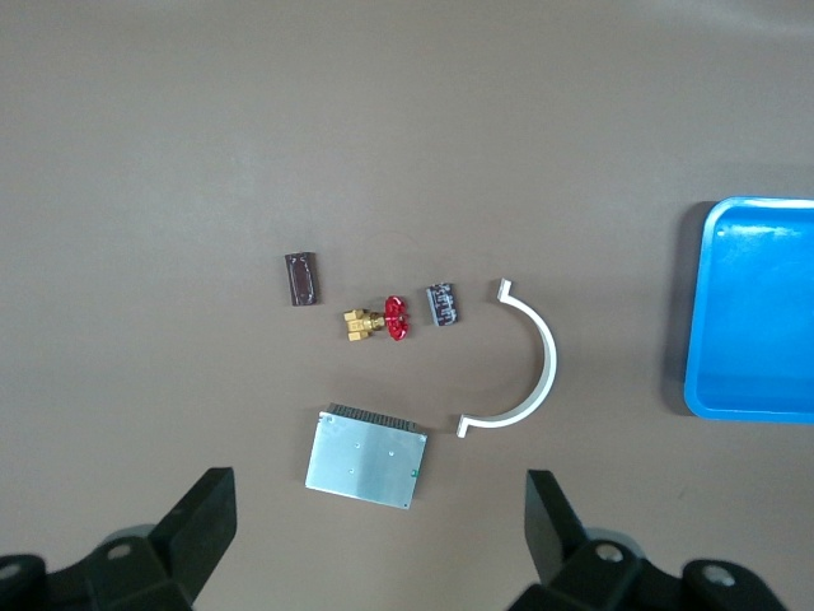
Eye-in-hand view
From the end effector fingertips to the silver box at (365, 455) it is 43.8 cm.
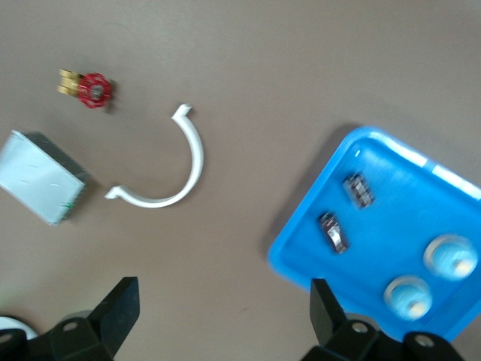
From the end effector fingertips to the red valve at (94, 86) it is 38.0 cm.
